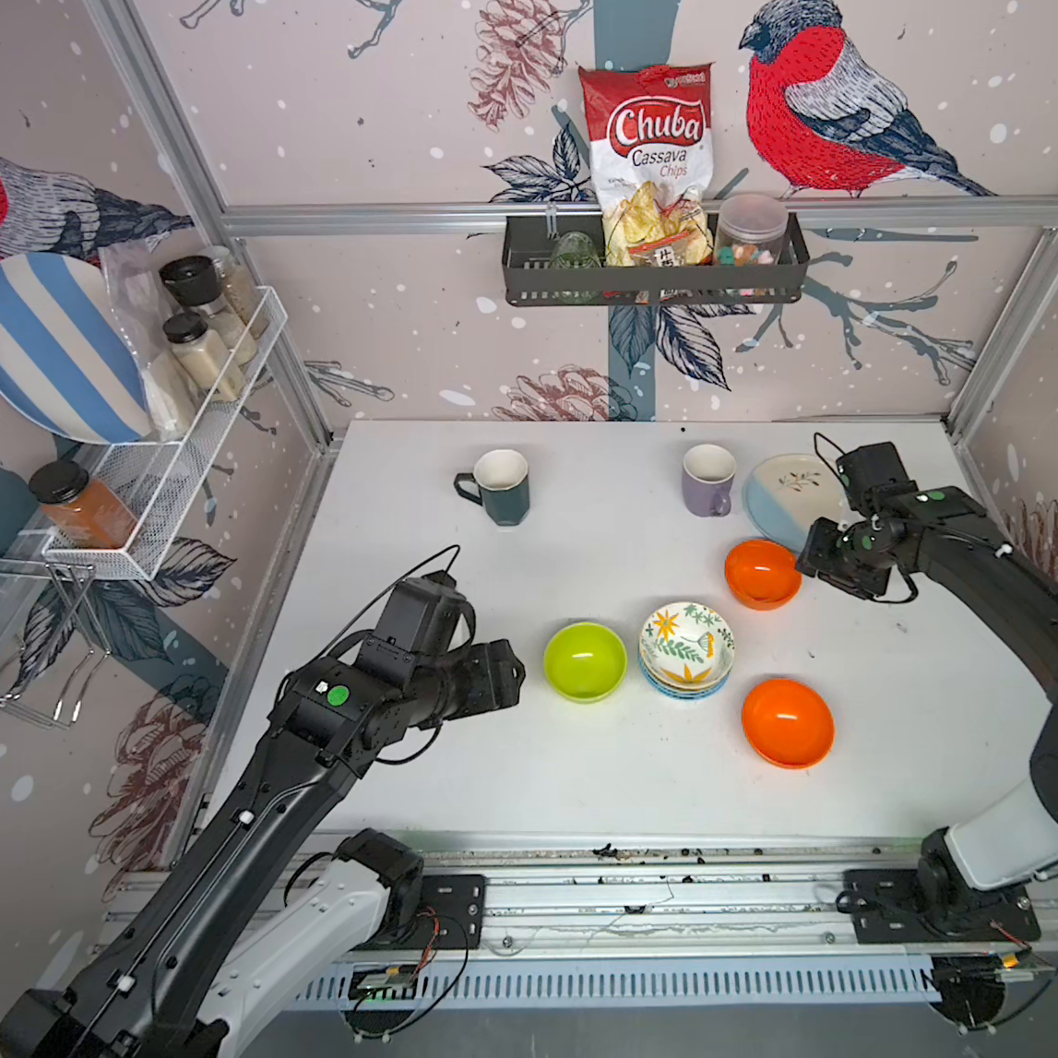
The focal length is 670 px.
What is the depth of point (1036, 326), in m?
1.063
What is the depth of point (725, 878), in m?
0.779
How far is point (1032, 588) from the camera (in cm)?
52.8
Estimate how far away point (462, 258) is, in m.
1.021
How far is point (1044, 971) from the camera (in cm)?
69.3
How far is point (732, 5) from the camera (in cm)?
79.1
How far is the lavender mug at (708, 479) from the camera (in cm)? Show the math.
True size ~ 11.8 cm
Opposite edges: (708, 442), (708, 516)
Size in pixels = 516 - 442 = 74 px
Distance from the camera = focal length * true size / size in pixels = 670 * 11.8 / 74 = 106.8 cm
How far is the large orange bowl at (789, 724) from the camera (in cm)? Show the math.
True size ~ 11.2 cm
Opposite edges: (743, 724), (835, 724)
Size in pixels = 835 - 743 = 92 px
Distance from the camera = focal length * true size / size in pixels = 670 * 11.2 / 92 = 81.6 cm
